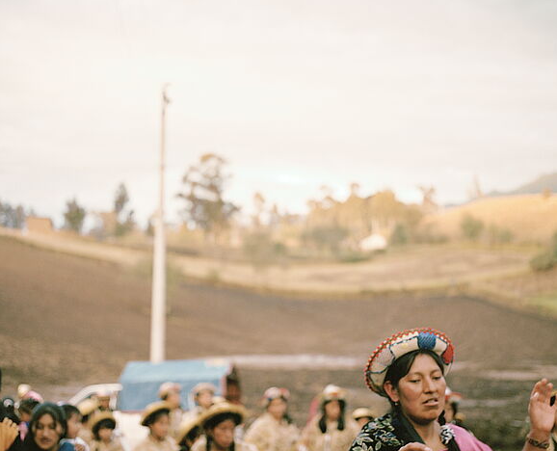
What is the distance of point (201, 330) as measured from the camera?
2037 centimetres

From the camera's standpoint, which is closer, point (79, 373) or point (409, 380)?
point (409, 380)

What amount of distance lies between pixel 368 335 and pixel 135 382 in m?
8.97

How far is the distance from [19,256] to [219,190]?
24.9 feet

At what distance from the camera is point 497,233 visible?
67.8ft

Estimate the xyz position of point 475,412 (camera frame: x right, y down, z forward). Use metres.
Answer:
(4.28, 4.07, 15.06)

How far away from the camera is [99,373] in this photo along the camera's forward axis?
17.0 metres

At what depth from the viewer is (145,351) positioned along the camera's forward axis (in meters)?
18.5

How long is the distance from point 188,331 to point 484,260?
28.9 ft

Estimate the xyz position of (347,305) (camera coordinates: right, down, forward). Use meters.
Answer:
(2.08, 2.41, 20.97)

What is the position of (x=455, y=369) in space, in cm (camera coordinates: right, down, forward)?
(437, 357, 1719)

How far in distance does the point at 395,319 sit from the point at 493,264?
125 inches

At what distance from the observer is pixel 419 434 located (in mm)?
2250

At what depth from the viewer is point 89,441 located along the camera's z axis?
6789 millimetres

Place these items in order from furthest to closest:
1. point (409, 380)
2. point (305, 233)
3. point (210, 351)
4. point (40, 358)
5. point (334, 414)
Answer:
1. point (305, 233)
2. point (210, 351)
3. point (40, 358)
4. point (334, 414)
5. point (409, 380)

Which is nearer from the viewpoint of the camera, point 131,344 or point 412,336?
point 412,336

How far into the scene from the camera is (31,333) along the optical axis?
17.0m

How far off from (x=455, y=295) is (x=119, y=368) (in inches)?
372

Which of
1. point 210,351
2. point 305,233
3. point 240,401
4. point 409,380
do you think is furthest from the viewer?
point 305,233

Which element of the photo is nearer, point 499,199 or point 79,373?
point 79,373

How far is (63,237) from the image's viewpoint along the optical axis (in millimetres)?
22132

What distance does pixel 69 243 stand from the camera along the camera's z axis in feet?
72.7

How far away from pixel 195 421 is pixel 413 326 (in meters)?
15.3
